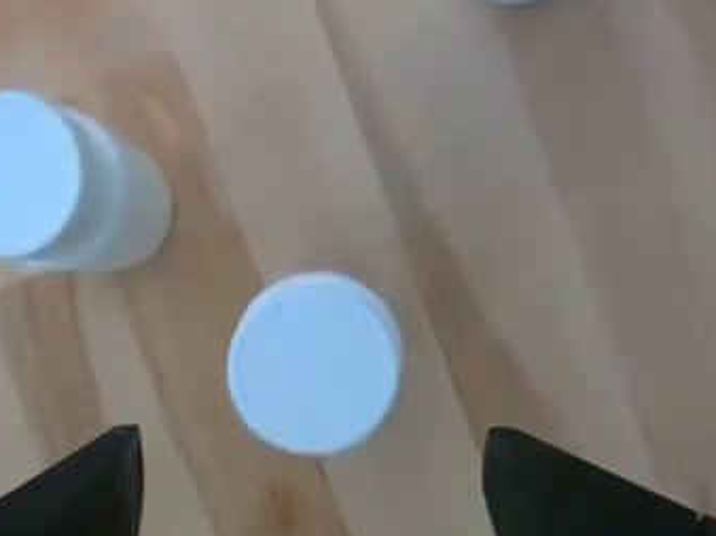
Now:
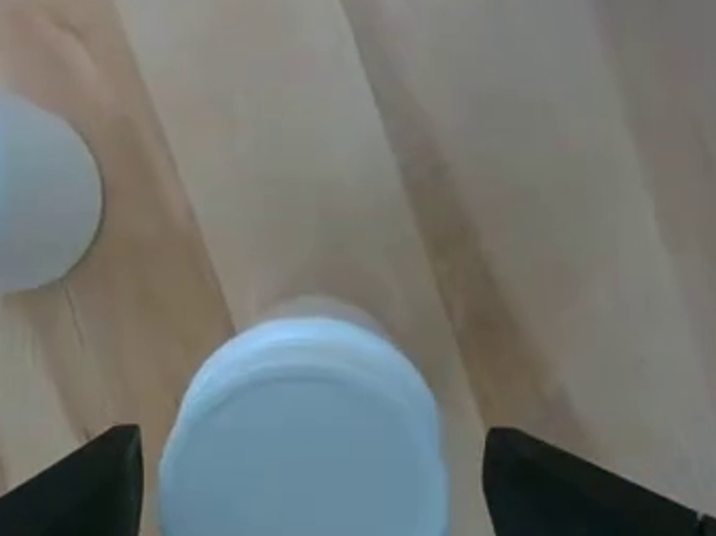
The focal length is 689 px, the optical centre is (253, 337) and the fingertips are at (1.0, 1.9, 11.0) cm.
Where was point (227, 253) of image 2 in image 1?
[262, 242]
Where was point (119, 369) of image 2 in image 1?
[185, 327]
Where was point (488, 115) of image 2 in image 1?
[450, 157]
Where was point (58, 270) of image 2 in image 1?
[144, 256]
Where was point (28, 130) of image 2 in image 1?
[135, 165]
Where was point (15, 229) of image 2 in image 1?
[127, 225]
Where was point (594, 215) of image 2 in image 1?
[525, 224]
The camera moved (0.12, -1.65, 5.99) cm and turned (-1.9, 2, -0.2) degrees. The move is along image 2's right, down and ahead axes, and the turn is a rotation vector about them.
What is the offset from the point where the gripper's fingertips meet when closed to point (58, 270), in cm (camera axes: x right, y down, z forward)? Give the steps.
In image 1: (144, 256)
Lens distortion: small
Corrected for the turn = (144, 256) rotated by (1.9, -2, 0.2) degrees = (119, 232)
Disparity in x = 119 - 58 = 61 px
Pixels from centre = 119 - 253 = -134 px
Depth = (focal length * move right - pixels from centre * move ahead) / disparity = (689 * 0.12 - (-134) * 5.99) / 61 = (82.68 - (-802.66)) / 61 = 885.34 / 61 = 14.5 cm
Right of the camera = (x - centre x) * depth / focal length = (58 - 253) * 14.5 / 689 = -4.1 cm
Down from the camera = (y - centre y) * depth / focal length = (270 - 337) * 14.5 / 689 = -1.4 cm
Offset = (right, down, depth) - fingertips = (-4.1, -1.4, 14.5) - (1.0, 1.9, 11.0) = (-5.1, -3.3, 3.5) cm
Between the fingers? no
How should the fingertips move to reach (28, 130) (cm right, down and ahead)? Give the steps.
In image 1: (135, 165)
Lens distortion: small
Corrected for the turn = (135, 165) rotated by (1.9, -2, 0.2) degrees = (110, 139)
Disparity in x = 110 - 28 = 82 px
Pixels from centre = 110 - 253 = -143 px
Depth = (focal length * move right - pixels from centre * move ahead) / disparity = (689 * 0.12 - (-143) * 5.99) / 82 = (82.68 - (-856.57)) / 82 = 939.25 / 82 = 11.5 cm
Right of the camera = (x - centre x) * depth / focal length = (28 - 253) * 11.5 / 689 = -3.8 cm
Down from the camera = (y - centre y) * depth / focal length = (130 - 337) * 11.5 / 689 = -3.5 cm
Offset = (right, down, depth) - fingertips = (-3.8, -3.5, 11.5) - (1.0, 1.9, 11.0) = (-4.8, -5.4, 0.5) cm
Between the fingers? no
